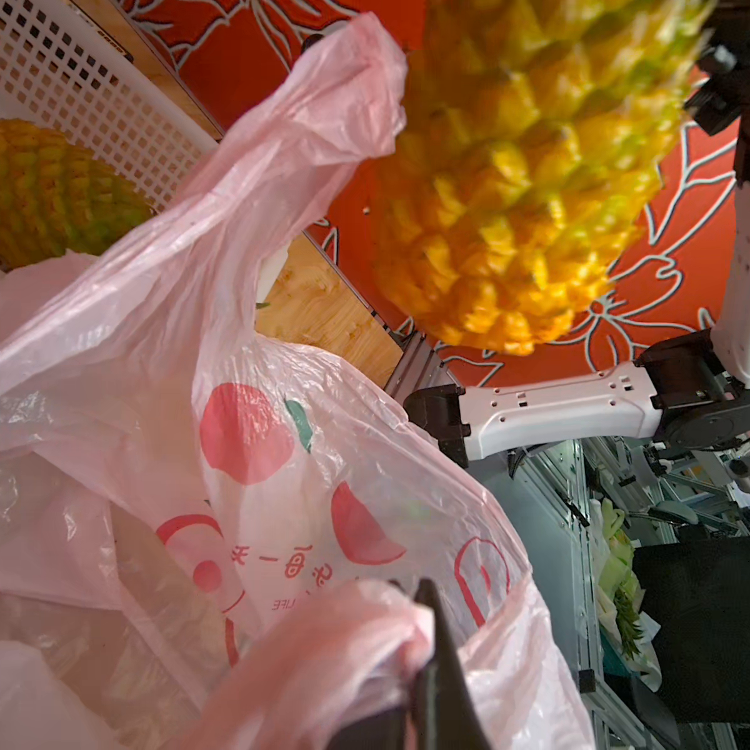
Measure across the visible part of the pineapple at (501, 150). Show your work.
Real size ≈ 7.9 cm
Edge pixels: (406, 126), (656, 191)
Size in pixels = sqrt((656 - 406)^2 + (191 - 126)^2) = 258 px
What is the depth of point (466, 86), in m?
0.112
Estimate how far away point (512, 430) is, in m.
0.447
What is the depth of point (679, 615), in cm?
130.7
